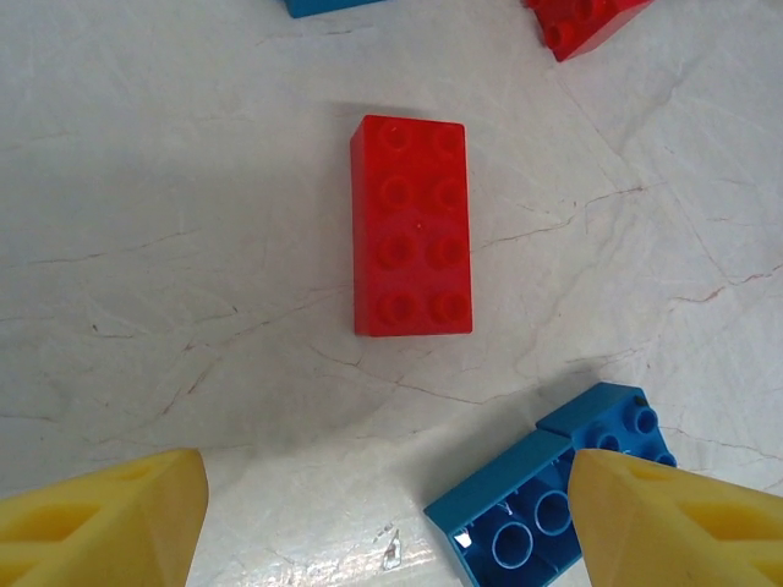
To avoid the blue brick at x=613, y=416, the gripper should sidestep left.
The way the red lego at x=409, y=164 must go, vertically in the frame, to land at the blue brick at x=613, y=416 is down.
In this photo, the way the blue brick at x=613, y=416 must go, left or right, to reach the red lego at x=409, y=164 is left.
